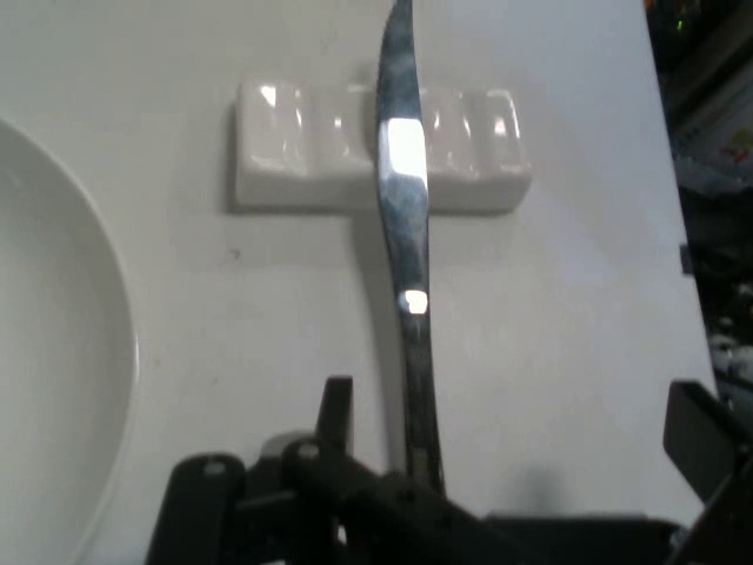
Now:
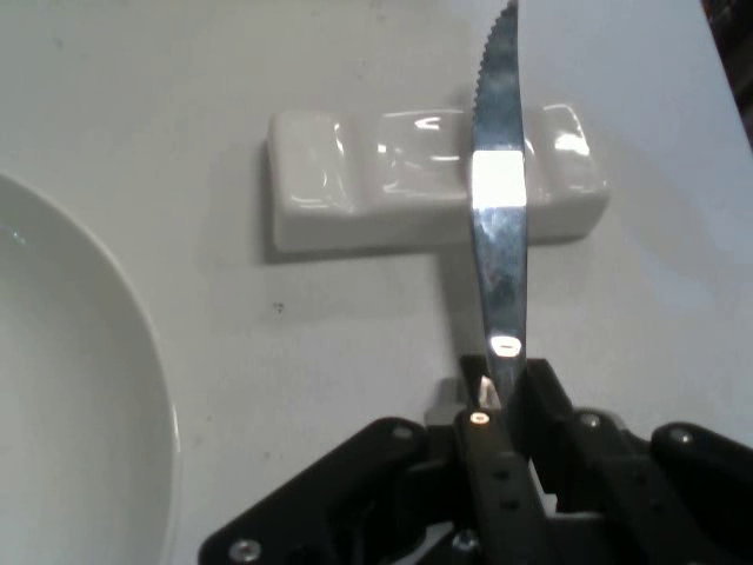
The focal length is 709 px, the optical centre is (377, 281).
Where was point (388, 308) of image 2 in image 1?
[332, 262]
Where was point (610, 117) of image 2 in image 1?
[547, 104]
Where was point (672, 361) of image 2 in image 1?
[574, 324]
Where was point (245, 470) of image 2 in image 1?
[196, 391]
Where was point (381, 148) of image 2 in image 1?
[337, 119]
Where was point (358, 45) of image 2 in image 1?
[325, 19]
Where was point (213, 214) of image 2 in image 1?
[182, 166]
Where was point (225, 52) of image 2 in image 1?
[202, 16]
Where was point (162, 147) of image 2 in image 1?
[139, 102]
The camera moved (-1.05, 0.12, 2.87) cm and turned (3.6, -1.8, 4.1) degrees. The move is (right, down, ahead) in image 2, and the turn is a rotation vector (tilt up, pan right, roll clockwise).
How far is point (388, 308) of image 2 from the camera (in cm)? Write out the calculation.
In image 1: (332, 262)
Lens distortion: small
With the camera's turn undone = (332, 262) rotated by (-3.6, 1.8, -4.1) degrees = (355, 309)
Parallax in x = 355 - 388 = -33 px
Pixels from centre = 355 - 377 = -22 px
Depth = (focal length · move right - pixels from centre · move ahead) / parallax = (709 · (-1.05) - (-22) · 2.87) / (-33) = (-744.45 - (-63.14)) / (-33) = -681.31 / (-33) = 20.6 cm
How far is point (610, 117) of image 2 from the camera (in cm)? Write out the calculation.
In image 1: (547, 104)
Lens distortion: small
With the camera's turn undone = (547, 104) rotated by (-3.6, 1.8, -4.1) degrees = (557, 137)
Parallax in x = 557 - 610 = -53 px
Pixels from centre = 557 - 377 = 180 px
Depth = (focal length · move right - pixels from centre · move ahead) / parallax = (709 · (-1.05) - 180 · 2.87) / (-53) = (-744.45 - 516.6) / (-53) = -1261.05 / (-53) = 23.8 cm
